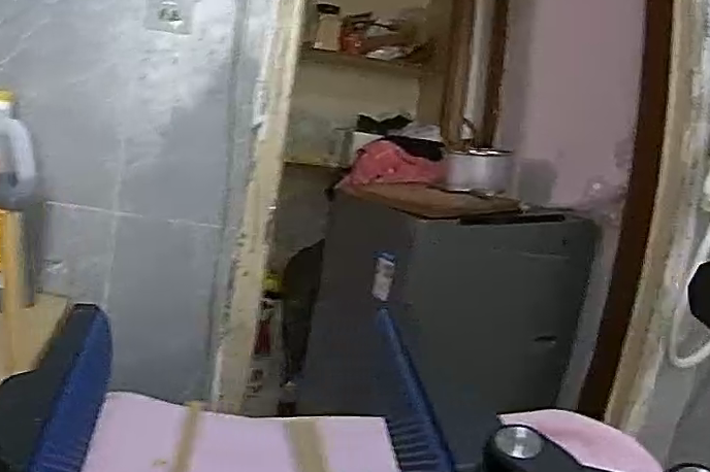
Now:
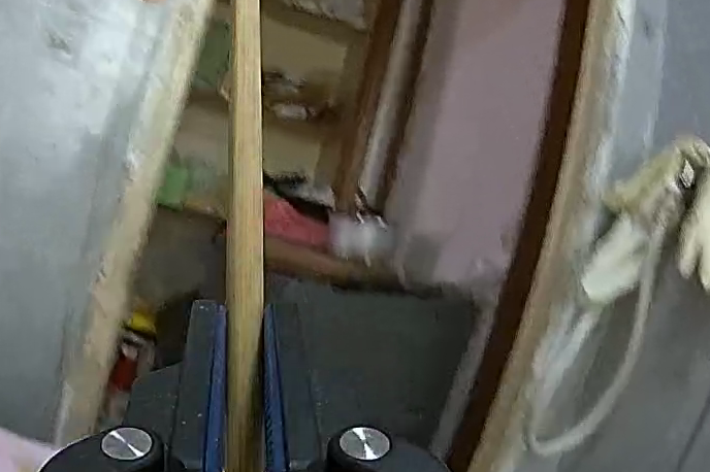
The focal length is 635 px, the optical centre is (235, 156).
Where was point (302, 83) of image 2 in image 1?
[393, 24]
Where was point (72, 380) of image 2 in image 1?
[224, 349]
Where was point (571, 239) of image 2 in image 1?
[687, 147]
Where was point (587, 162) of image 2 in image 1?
[692, 68]
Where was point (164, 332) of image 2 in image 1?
[291, 290]
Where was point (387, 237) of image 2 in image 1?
[501, 166]
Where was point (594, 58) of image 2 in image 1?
out of view
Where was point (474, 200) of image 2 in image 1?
[581, 120]
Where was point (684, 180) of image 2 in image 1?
out of view
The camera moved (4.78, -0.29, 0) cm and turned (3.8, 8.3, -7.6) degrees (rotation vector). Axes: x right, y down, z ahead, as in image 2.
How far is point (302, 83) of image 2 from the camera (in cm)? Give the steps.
In image 1: (393, 24)
Lens distortion: small
Without the rotation = (393, 24) rotated by (-3.8, -8.3, 7.6) degrees = (310, 85)
Parallax in x = 310 - 302 = 8 px, too small to triangulate
Depth ≈ 225.8 cm
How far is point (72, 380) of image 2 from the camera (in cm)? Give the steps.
In image 1: (224, 349)
Lens distortion: too large to triangulate
Depth ≈ 78.6 cm
